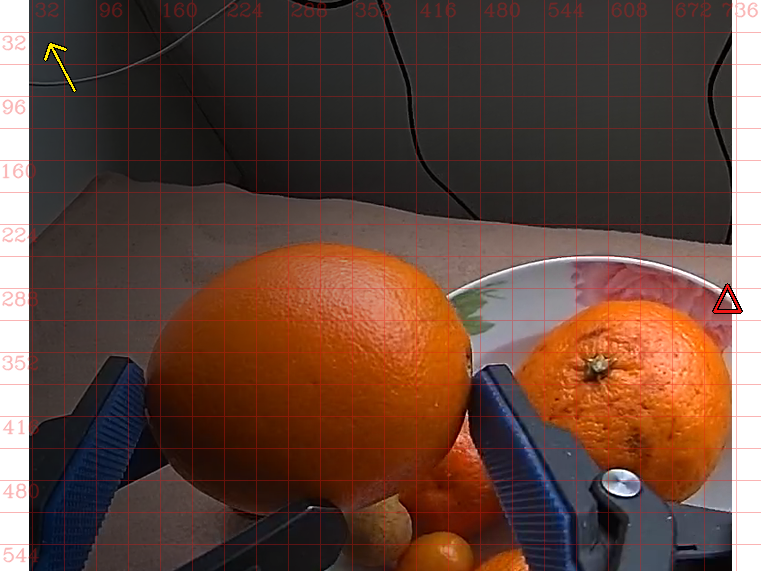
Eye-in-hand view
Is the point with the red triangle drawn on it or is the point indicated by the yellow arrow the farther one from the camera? the point indicated by the yellow arrow
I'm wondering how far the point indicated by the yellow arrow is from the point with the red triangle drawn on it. roughly 516 mm
